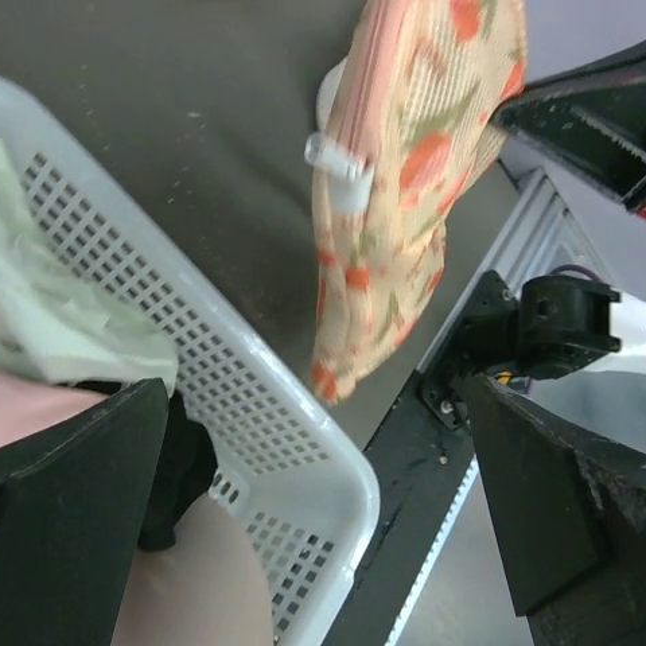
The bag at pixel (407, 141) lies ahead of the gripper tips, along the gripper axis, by 0.10 m.
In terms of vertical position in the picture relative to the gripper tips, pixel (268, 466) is further down.
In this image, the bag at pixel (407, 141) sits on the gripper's right.
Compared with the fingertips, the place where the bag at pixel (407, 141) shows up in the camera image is higher.
